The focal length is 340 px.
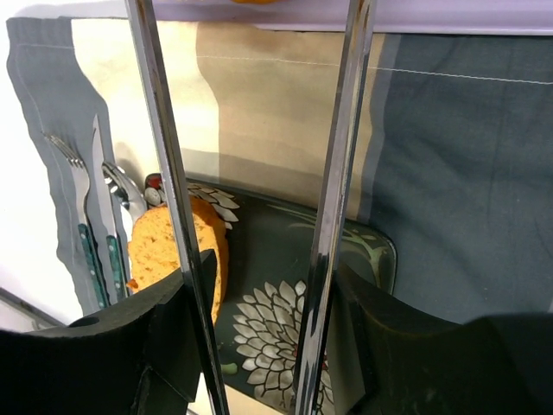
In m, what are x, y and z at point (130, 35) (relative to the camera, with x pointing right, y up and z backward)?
(-0.094, 0.110, -0.214)

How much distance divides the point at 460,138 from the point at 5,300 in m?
0.69

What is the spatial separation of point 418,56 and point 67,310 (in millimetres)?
504

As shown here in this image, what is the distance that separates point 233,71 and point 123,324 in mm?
164

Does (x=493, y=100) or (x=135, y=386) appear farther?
(x=493, y=100)

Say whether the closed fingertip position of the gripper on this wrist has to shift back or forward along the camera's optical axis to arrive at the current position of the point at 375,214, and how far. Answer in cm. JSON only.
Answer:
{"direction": "forward", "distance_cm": 5.1}

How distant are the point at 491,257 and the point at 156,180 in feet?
0.72

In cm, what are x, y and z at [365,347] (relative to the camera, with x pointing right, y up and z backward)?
(1.7, -2.7, -6.6)

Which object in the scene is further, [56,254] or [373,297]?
[56,254]

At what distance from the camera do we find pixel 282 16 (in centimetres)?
18.3

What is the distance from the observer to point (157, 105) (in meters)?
0.09

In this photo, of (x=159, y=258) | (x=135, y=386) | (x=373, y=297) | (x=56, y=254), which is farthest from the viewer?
(x=56, y=254)

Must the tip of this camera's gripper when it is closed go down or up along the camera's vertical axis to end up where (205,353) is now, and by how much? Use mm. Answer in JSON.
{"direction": "down", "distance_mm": 29}

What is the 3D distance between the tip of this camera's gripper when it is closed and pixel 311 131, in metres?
0.09

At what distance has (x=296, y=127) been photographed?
0.674 ft

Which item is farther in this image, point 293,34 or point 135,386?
point 293,34

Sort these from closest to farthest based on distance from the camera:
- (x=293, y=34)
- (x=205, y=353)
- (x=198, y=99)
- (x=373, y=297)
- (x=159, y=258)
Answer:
1. (x=373, y=297)
2. (x=205, y=353)
3. (x=293, y=34)
4. (x=198, y=99)
5. (x=159, y=258)

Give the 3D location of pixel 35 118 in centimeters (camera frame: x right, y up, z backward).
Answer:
(-22.9, 8.7, -31.9)

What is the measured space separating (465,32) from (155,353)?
171mm

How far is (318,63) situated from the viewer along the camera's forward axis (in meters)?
0.17

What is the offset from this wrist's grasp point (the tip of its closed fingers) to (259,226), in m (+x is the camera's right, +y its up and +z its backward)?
(-0.008, 0.008, -0.089)

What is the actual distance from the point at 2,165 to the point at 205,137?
1.000 feet

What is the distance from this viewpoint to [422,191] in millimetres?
185

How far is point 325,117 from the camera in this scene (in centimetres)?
19.2

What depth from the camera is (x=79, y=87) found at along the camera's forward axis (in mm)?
272

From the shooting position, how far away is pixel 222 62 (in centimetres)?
19.3

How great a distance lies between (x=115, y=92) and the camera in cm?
25.8
